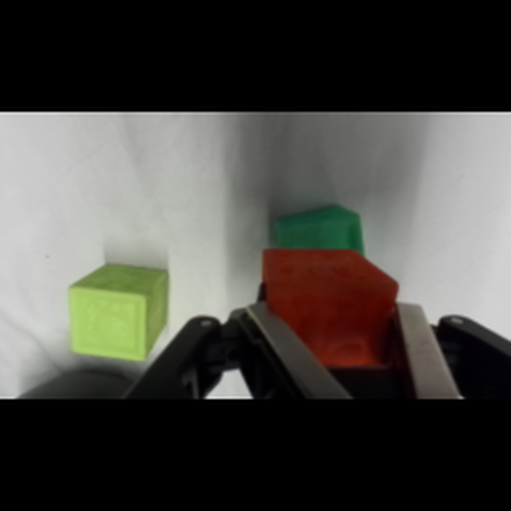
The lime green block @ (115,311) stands 0.049 metres high.
